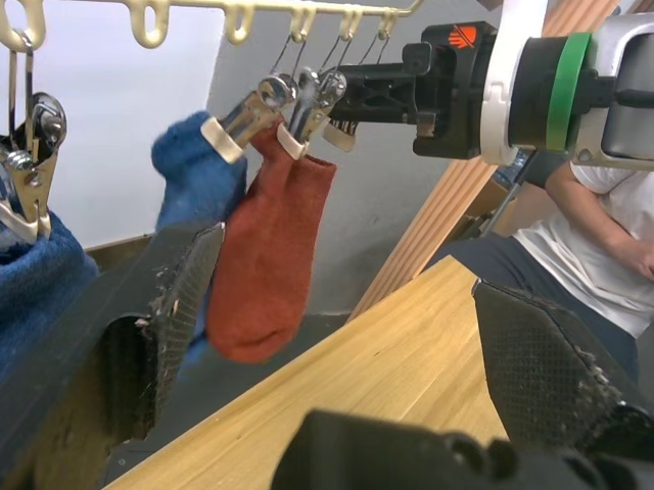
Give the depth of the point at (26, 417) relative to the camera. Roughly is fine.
About 0.05m.

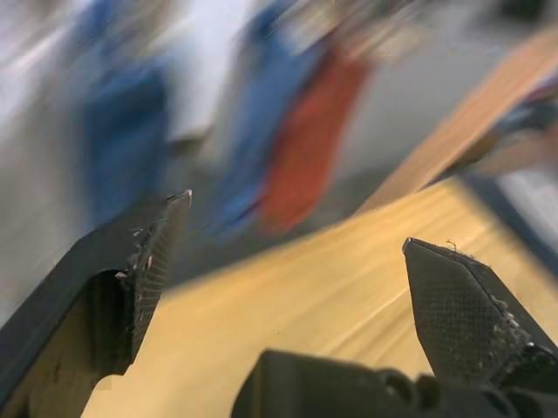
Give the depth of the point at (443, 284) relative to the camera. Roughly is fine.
About 0.09m.

